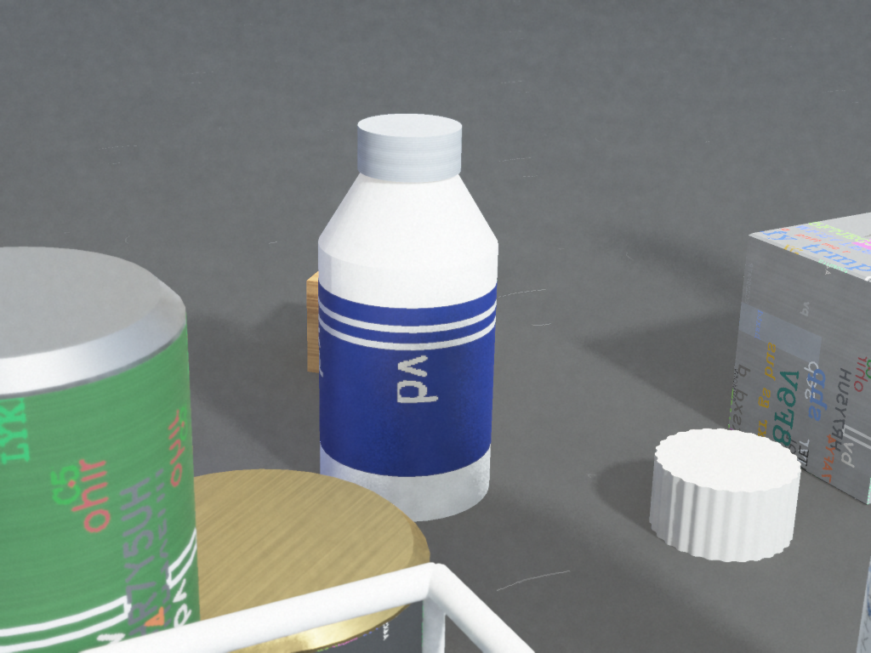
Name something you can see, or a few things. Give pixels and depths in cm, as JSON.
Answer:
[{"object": "bottle", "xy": [408, 323], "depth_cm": 39.8}]

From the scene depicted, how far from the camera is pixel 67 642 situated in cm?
23.1

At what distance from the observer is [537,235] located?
2.286ft

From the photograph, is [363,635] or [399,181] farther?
[399,181]

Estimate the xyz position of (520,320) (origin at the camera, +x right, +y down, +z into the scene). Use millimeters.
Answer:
(35, -2, 583)

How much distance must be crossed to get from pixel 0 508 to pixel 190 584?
0.047 m

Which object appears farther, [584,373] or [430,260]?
[584,373]

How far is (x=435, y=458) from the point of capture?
0.415 meters

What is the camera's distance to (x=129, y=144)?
854 mm

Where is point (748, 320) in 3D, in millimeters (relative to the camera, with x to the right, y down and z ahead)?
(104, -2, 468)

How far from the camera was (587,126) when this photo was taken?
0.928m

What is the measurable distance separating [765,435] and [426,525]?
0.126 metres

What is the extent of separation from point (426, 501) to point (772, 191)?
1.409 ft

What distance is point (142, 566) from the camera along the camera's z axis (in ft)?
0.779

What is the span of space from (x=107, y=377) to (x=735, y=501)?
0.225 m

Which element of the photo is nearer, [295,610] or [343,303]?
[295,610]

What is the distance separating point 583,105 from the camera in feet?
3.252

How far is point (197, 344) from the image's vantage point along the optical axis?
21.68 inches
